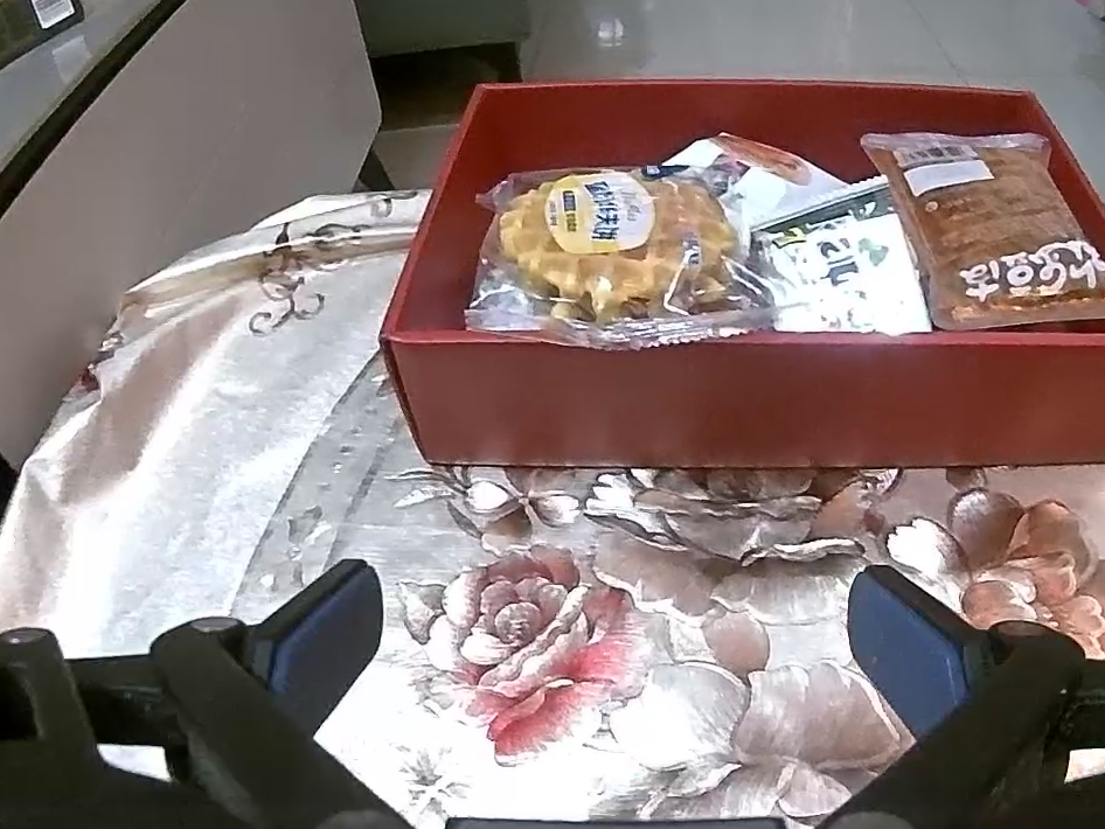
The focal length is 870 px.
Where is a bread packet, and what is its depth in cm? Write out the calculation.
Pixel: (590, 256)
Opposite edges: (480, 258), (748, 258)
Span in pixels = 748 - 480 = 268 px
Actual span ~ 9.1 cm
Distance = focal length * actual span / span in pixels = 870 * 9.1 / 268 = 29.5 cm
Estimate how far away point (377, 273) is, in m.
0.426
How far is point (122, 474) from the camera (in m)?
0.338
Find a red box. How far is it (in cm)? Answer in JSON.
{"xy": [1024, 392], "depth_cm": 28.8}
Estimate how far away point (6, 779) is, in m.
0.055
